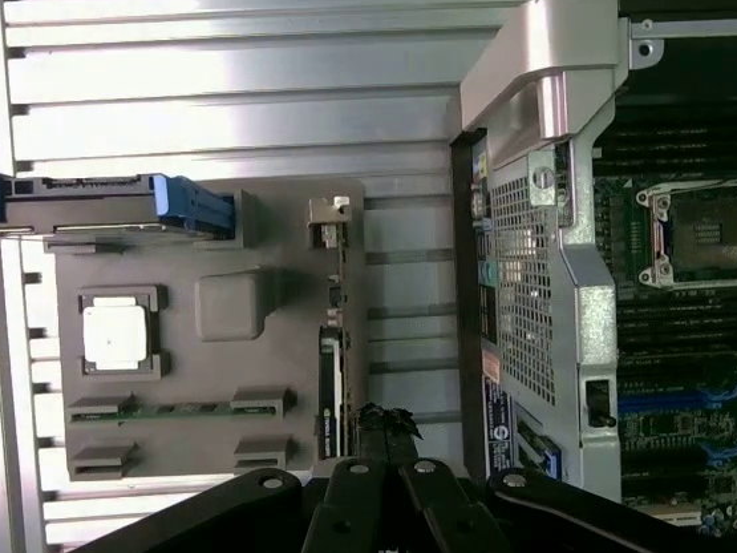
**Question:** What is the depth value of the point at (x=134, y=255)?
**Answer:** 14.3 inches.

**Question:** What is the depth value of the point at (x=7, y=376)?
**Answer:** 14.7 inches.

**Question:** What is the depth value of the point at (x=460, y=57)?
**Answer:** 14.7 inches.

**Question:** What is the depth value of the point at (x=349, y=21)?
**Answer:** 14.6 inches.

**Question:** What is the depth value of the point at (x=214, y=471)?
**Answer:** 14.6 inches.

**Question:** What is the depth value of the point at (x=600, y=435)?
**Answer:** 8.6 inches.

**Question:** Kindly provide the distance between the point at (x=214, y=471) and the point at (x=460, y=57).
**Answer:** 13.6 inches.

